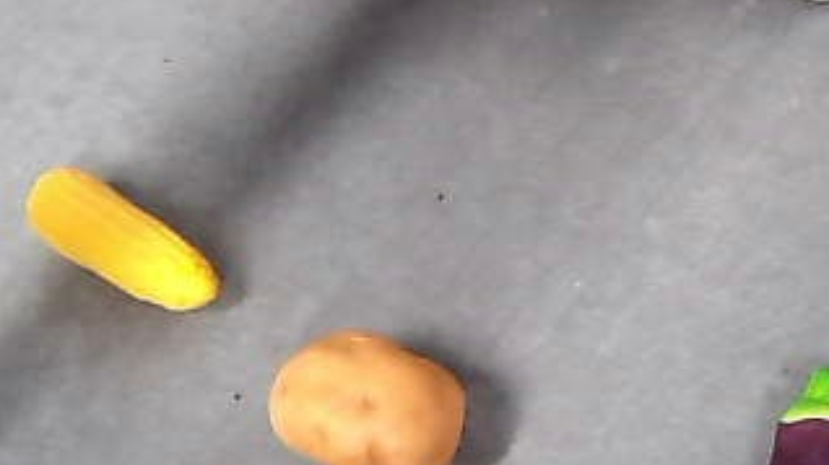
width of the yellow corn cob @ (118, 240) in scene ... 4.1 centimeters
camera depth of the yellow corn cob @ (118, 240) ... 59.2 centimeters
